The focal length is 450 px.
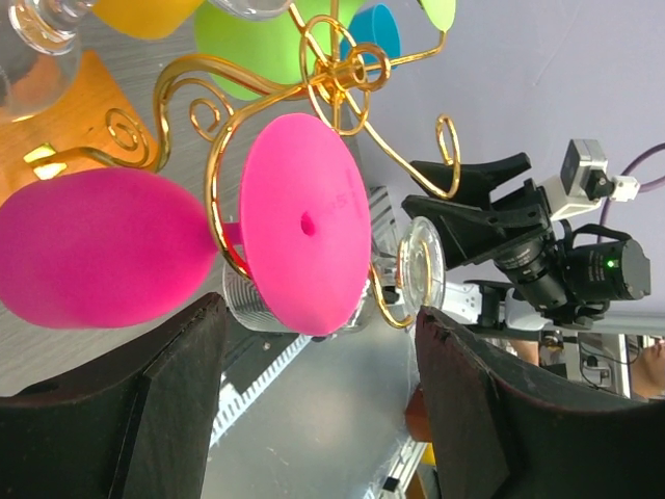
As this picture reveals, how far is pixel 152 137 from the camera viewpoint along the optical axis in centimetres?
47.6

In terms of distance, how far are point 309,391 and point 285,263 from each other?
0.592 metres

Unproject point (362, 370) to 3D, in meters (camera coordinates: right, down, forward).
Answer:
(0.054, 0.221, 0.820)

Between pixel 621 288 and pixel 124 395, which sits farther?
pixel 621 288

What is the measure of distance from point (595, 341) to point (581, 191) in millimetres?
695

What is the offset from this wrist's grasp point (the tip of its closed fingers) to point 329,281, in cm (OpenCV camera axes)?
(0.3, -0.8, 0.9)

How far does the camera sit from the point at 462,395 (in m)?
0.090

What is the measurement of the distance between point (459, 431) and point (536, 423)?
3.7cm

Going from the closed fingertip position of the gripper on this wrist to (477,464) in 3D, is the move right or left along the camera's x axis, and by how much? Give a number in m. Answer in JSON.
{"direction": "right", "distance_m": 0.030}

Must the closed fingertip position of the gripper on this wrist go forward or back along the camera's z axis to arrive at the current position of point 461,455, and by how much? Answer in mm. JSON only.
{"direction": "back", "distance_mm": 58}

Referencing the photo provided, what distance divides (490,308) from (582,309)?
226mm

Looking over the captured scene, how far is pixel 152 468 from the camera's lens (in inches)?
3.34

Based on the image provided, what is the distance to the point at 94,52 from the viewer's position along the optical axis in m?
0.421

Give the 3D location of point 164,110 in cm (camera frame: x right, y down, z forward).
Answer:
(-10.5, -8.7, 28.1)

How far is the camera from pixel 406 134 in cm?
82.7

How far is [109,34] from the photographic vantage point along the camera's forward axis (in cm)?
45.7

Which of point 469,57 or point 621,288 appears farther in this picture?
point 469,57

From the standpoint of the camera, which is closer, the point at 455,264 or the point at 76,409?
the point at 76,409

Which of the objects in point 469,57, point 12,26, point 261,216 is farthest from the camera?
point 469,57

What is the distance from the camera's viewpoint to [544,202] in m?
0.415

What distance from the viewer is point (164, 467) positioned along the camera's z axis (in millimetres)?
91

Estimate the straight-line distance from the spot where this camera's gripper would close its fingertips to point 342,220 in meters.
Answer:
0.035

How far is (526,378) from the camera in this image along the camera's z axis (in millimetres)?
78

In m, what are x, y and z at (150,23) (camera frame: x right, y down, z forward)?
(-0.116, -0.144, 0.284)

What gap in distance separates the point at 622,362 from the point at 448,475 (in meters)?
0.998

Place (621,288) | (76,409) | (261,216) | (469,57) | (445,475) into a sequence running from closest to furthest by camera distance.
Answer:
1. (76,409)
2. (445,475)
3. (261,216)
4. (621,288)
5. (469,57)

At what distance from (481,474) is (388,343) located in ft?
2.760
